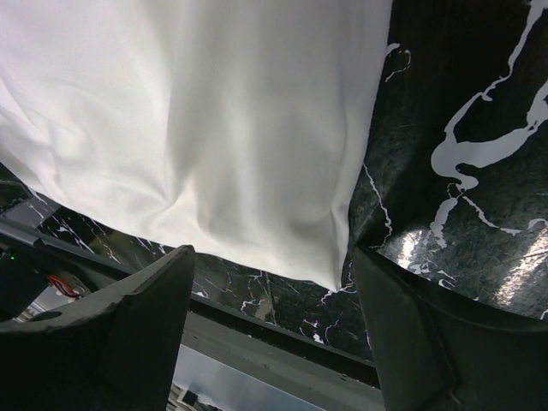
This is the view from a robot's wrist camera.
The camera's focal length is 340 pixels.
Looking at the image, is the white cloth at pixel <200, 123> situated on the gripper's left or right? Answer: left
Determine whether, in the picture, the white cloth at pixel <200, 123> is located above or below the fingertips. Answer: Above.
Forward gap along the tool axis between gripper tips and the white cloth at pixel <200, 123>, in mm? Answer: 9 millimetres.
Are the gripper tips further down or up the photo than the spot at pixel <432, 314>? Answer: Up.
